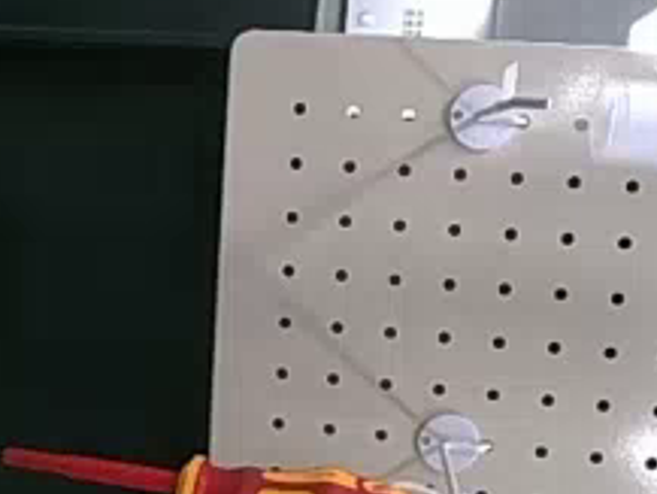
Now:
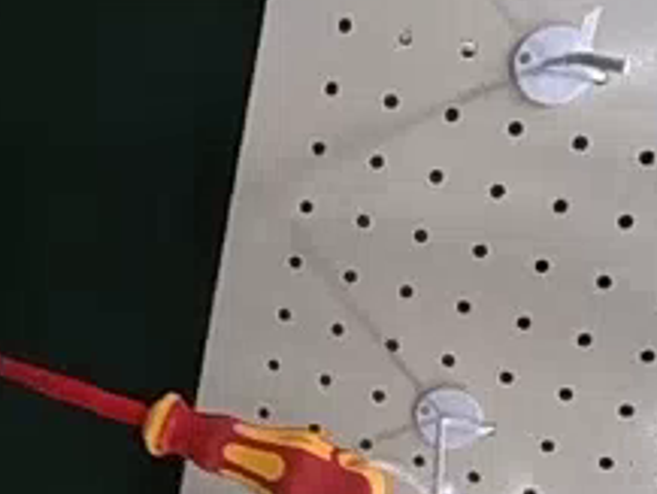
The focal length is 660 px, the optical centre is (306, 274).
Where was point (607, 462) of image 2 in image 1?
[596, 456]
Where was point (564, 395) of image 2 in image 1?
[546, 401]
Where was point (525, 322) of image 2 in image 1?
[500, 342]
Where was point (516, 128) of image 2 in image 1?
[461, 174]
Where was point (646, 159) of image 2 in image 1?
[574, 183]
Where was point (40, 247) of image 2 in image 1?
[35, 350]
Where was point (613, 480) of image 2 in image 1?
[605, 472]
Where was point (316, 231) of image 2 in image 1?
[300, 291]
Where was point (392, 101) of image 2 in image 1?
[350, 166]
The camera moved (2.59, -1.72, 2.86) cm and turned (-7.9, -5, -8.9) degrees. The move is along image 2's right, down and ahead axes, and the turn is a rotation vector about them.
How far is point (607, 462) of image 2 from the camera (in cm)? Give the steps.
In image 1: (596, 456)
Lens distortion: small
Without the rotation = (596, 456) rotated by (7.9, 5, 8.9) degrees = (631, 414)
Shift in y = 414 − 462 = -48 px
Pixels from centre = 414 − 274 = 140 px
Depth = (focal length × move down − pixels from centre × move ahead) ÷ shift = (660 × (-1.72) − 140 × 2.86) ÷ (-48) = (-1135.2 − 400.4) ÷ (-48) = -1535.6 ÷ (-48) = 32.0 cm
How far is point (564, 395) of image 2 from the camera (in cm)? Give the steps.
In image 1: (546, 401)
Lens distortion: small
Without the rotation = (546, 401) rotated by (7.9, 5, 8.9) degrees = (591, 352)
Shift in y = 352 − 395 = -43 px
Pixels from centre = 352 − 274 = 78 px
Depth = (focal length × move down − pixels from centre × move ahead) ÷ shift = (660 × (-1.72) − 78 × 2.86) ÷ (-43) = (-1135.2 − 223.08) ÷ (-43) = -1358.28 ÷ (-43) = 31.6 cm
